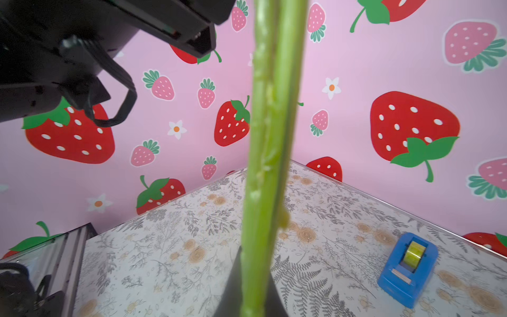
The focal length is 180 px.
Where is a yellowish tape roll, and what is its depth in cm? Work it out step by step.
Pixel: (414, 252)
Edge pixels: (408, 265), (419, 244)
Apparent size = √((419 - 408)² + (265 - 244)²) = 24 px
Real size ≈ 4.1 cm
Distance = focal length · real size / apparent size = 180 · 4.1 / 24 = 30.7 cm
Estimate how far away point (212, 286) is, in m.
0.354
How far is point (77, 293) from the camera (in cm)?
36.7
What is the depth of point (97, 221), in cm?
55.8
